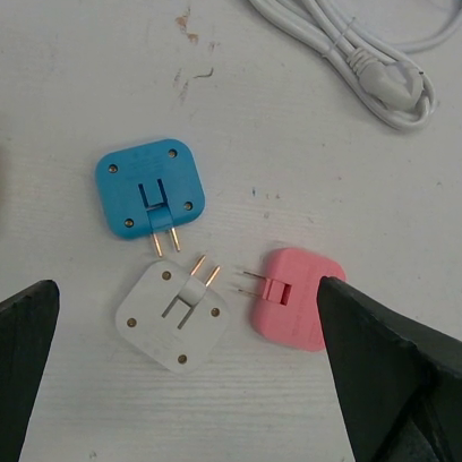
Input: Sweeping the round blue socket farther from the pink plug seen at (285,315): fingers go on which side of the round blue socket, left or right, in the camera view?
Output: Right.
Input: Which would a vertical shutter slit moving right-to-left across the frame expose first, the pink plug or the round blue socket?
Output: The pink plug.
